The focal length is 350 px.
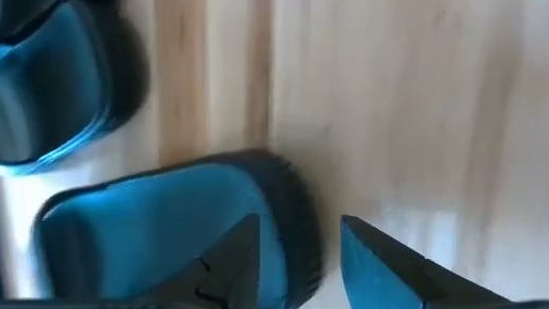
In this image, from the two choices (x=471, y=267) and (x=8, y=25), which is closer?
(x=471, y=267)

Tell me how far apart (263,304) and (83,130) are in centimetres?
16.0

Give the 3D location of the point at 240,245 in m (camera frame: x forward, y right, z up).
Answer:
(0.079, -0.008, -0.021)

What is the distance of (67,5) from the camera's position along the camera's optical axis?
0.678ft

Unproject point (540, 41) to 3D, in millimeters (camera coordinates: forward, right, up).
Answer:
(111, 85, 36)

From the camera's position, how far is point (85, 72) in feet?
0.68

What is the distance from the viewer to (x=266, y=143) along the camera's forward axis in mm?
174

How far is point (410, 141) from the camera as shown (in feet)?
0.45

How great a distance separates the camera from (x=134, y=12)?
21.8cm

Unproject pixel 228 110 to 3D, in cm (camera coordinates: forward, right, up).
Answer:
(18.5, -2.5, 2.3)

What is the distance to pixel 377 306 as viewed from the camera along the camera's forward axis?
0.07 meters

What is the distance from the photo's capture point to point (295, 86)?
16.1 centimetres

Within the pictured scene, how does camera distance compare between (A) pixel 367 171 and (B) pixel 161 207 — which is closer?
(A) pixel 367 171

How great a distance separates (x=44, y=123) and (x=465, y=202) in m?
0.27

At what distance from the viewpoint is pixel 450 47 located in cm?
12.5

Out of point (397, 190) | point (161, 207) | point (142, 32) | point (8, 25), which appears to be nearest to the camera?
point (397, 190)

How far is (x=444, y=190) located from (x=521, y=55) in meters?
0.05

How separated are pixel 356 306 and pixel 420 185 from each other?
0.217 feet

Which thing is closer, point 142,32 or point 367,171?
point 367,171

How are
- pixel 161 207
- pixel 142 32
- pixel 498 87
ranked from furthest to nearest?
pixel 142 32 → pixel 161 207 → pixel 498 87

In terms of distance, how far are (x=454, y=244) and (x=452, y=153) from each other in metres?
0.04

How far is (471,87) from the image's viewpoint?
123 mm

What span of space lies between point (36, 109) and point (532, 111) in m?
0.29
